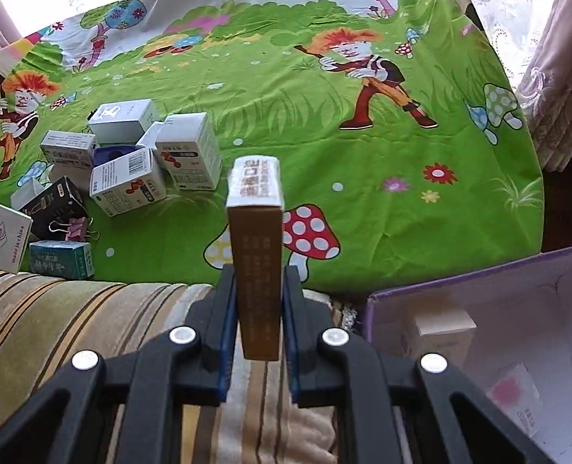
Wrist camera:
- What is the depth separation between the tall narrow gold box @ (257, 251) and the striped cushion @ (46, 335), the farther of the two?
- 2.8 in
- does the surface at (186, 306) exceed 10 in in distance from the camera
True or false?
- false
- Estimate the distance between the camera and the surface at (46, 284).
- 8.7 in
